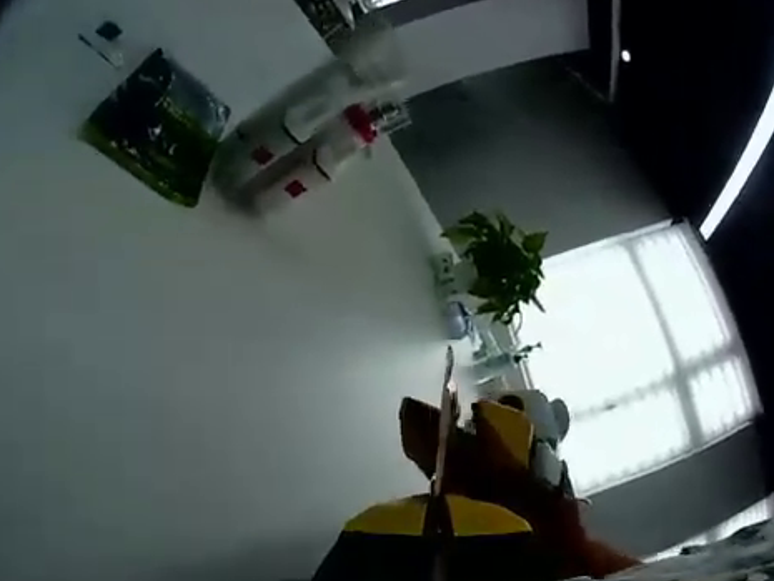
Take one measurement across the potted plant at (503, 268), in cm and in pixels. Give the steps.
True size ≈ 27.2 cm
Endpoints: (458, 265), (541, 271)
Size in the image = √((541 - 458)² + (271 - 265)²) = 83 px
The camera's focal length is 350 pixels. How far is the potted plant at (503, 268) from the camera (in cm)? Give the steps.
Distance = focal length · true size / size in the image = 350 · 27.2 / 83 = 114.7 cm
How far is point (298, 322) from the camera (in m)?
0.308
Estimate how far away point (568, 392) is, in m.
2.230
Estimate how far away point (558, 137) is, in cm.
260.4
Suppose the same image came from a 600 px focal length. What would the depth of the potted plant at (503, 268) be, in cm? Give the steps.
Distance = focal length · true size / size in the image = 600 · 27.2 / 83 = 196.6 cm
